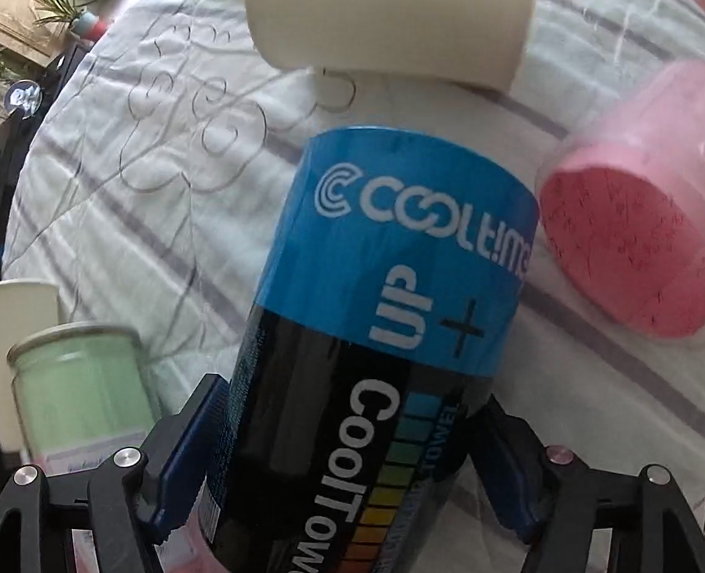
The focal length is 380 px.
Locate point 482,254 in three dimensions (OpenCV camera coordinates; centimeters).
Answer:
(2.5, -0.6, 7.0)

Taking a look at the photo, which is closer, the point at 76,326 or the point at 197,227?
the point at 76,326

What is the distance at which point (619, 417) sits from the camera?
0.099 meters

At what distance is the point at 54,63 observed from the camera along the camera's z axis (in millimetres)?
1178

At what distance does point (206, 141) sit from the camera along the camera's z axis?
161 mm

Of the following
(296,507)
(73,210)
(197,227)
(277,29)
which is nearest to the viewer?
(296,507)

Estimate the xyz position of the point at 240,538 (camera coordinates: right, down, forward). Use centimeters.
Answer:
(-2.5, 5.7, 7.0)

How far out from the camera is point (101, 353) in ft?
0.406

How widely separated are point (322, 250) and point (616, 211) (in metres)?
0.067

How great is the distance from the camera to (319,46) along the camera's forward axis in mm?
109

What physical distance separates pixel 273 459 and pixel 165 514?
1.08 inches

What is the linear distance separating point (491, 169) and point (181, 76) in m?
0.187

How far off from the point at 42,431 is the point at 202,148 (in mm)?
142

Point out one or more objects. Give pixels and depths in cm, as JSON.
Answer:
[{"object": "pink cup", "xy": [656, 219], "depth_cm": 6.0}]

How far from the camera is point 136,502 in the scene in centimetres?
6.2

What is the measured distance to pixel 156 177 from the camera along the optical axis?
0.556 feet

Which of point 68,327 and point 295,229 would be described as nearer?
point 295,229

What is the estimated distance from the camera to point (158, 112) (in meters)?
0.176
